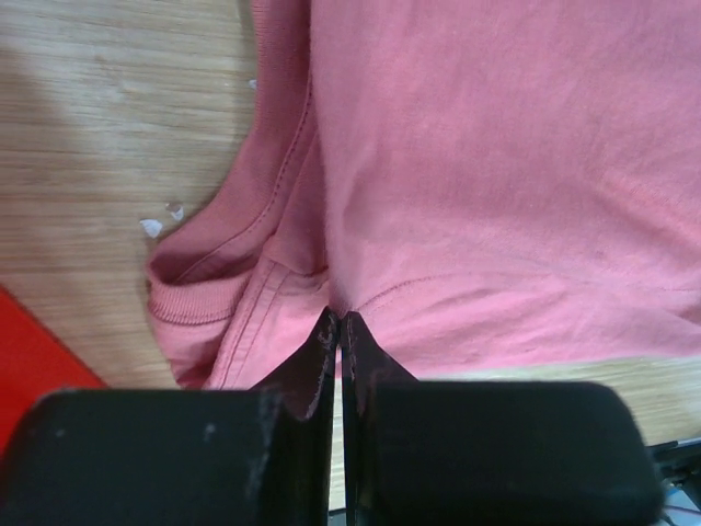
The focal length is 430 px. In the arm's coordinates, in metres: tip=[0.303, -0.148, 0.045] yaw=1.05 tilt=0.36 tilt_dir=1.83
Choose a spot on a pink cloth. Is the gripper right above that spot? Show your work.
Pink cloth: pixel (466, 172)
Where the gripper would land: (332, 292)
Gap right in the picture ≈ 0.053 m
Gap up in the picture ≈ 0.038 m
Picture right, in the arm's axes = (cos(yaw), sin(yaw)) = (cos(1.05), sin(1.05)) = (0.498, 0.867)
Picture up, in the arm's axes = (-sin(yaw), cos(yaw)) = (-0.867, 0.498)
Move = gap right × picture right + gap up × picture up = 0.053 × (0.498, 0.867) + 0.038 × (-0.867, 0.498) = (-0.007, 0.065) m
Target = tip + move = (0.303, -0.148) + (-0.007, 0.065) = (0.296, -0.083) m
Distance to move = √((-0.007)² + 0.065²) = 0.065 m
Lined up (within 0.02 m)? 0.065 ≥ 0.02, so no
